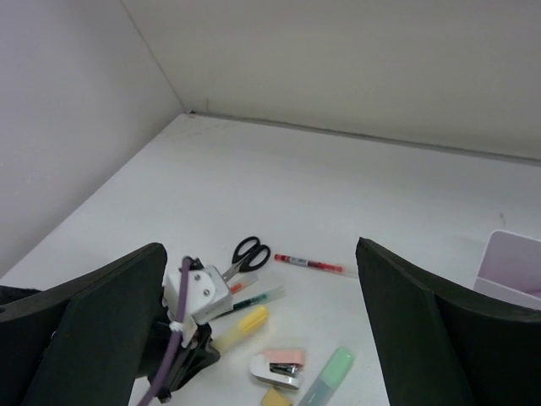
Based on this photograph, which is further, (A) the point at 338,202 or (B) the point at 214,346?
(A) the point at 338,202

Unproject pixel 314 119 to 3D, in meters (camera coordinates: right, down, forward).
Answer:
(0.095, -0.194, 0.756)

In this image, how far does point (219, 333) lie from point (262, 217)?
21.7cm

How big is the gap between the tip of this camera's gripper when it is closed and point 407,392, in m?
0.08

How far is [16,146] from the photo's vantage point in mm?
710

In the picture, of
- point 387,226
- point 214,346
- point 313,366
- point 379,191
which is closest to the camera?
point 313,366

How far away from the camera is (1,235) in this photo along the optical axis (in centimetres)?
72.4

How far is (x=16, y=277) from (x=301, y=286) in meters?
0.62

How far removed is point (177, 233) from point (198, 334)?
13.33 inches

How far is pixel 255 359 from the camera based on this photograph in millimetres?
418

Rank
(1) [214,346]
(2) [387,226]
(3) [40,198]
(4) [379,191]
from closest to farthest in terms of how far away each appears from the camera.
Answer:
(1) [214,346], (2) [387,226], (4) [379,191], (3) [40,198]

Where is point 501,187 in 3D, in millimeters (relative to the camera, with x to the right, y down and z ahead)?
(355, -28, 511)

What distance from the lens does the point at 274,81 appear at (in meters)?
0.73

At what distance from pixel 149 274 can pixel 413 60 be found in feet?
1.82

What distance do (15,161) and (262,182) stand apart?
0.54m

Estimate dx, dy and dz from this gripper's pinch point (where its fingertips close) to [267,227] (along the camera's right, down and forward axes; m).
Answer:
(-0.003, 0.021, 0.444)

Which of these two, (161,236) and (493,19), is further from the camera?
(161,236)

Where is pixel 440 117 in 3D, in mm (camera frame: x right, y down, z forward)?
(296, -154, 581)

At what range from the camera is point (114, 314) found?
102mm

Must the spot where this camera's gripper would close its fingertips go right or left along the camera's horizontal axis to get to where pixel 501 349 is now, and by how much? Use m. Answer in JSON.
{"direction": "right", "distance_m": 0.044}

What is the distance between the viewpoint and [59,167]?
0.79 meters

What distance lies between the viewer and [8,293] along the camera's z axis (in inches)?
11.04

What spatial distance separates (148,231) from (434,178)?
0.55 m

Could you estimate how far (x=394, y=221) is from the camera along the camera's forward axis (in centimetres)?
52.6

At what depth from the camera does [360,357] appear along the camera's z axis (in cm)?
41.0

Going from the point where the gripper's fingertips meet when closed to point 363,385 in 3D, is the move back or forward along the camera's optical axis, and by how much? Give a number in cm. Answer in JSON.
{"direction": "forward", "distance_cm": 24.0}

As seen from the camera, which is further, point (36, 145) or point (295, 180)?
point (36, 145)
